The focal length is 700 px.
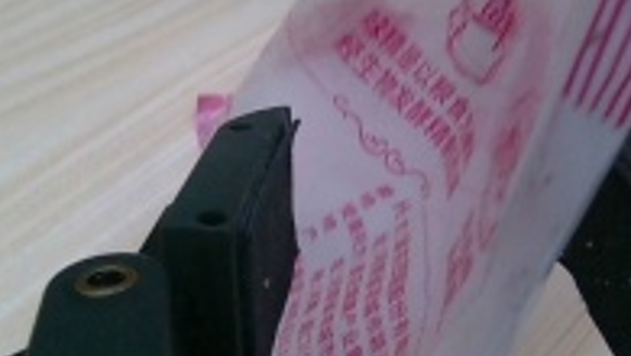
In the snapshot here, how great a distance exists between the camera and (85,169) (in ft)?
0.734

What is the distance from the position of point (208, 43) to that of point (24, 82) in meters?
0.063

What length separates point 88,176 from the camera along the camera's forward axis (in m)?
0.222

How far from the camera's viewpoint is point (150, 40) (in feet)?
0.847

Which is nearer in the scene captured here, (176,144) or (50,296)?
(50,296)

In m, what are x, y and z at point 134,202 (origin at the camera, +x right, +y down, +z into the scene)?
(-0.054, 0.007, 0.218)

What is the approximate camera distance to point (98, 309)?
0.233 ft

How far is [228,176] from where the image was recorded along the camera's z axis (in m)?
0.089

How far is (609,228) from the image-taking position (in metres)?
0.089

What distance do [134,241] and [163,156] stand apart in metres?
0.031

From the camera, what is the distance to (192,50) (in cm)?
25.6

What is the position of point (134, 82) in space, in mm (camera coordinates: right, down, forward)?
(-61, -33, 246)

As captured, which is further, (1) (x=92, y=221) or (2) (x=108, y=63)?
(2) (x=108, y=63)

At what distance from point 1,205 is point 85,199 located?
23 mm

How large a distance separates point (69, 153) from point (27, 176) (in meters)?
0.014

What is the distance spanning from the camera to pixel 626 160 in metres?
0.088

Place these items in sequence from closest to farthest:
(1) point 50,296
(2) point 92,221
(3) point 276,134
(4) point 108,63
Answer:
(1) point 50,296 → (3) point 276,134 → (2) point 92,221 → (4) point 108,63
